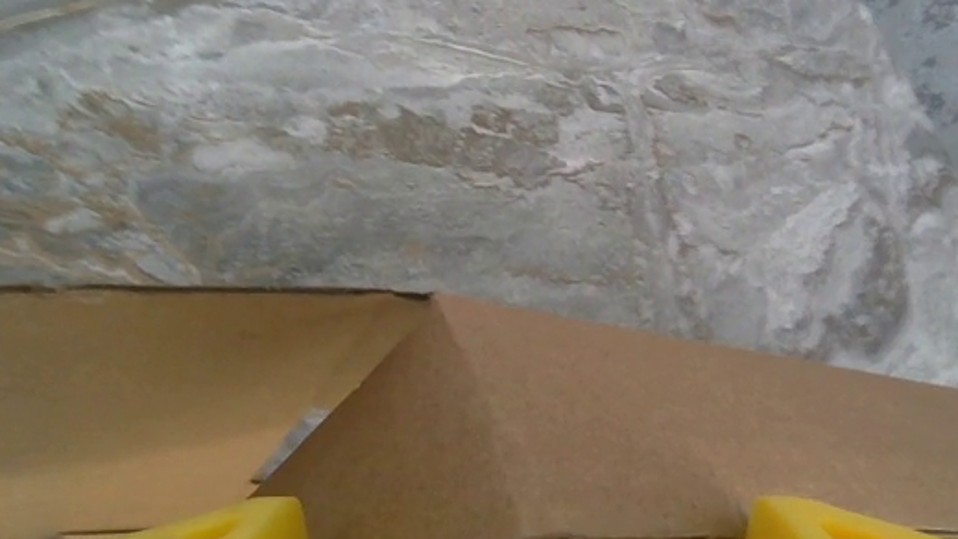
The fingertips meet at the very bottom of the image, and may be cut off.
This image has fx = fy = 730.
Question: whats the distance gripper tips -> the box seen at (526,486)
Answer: 0.4 inches

